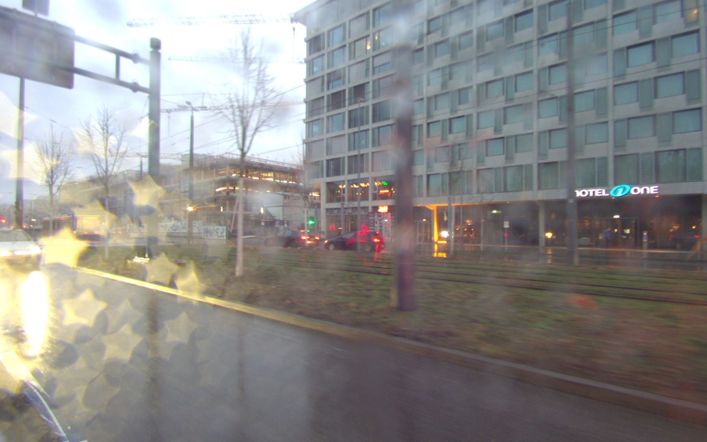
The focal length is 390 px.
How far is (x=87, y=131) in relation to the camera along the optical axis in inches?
631

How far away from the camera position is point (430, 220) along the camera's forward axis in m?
44.4

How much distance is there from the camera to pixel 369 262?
15102mm

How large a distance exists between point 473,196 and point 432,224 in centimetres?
663

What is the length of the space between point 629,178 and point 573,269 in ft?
82.9

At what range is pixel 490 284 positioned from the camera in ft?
28.8

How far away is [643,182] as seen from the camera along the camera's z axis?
1179 inches

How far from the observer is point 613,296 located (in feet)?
23.6

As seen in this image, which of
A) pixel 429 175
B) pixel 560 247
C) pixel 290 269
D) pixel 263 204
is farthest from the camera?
pixel 263 204

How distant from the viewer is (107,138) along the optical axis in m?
16.2

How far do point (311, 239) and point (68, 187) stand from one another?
15.4m

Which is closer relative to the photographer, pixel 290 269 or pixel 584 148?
pixel 290 269

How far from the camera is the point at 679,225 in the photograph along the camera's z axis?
98.2ft

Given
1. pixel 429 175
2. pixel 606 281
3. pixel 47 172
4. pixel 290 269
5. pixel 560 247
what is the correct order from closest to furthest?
pixel 606 281 < pixel 290 269 < pixel 47 172 < pixel 560 247 < pixel 429 175

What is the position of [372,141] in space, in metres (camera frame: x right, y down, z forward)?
(2.55, -9.97, 50.07)

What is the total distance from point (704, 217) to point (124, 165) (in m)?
38.4

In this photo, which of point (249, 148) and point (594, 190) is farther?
point (594, 190)

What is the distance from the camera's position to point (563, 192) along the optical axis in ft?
109

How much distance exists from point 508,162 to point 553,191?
497cm

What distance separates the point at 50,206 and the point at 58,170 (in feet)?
6.88

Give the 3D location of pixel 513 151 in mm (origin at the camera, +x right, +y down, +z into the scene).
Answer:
(15083, -6377, 36193)

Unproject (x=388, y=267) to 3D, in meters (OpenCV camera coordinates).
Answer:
(1.21, 1.55, 13.16)

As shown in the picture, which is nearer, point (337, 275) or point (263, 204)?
point (337, 275)
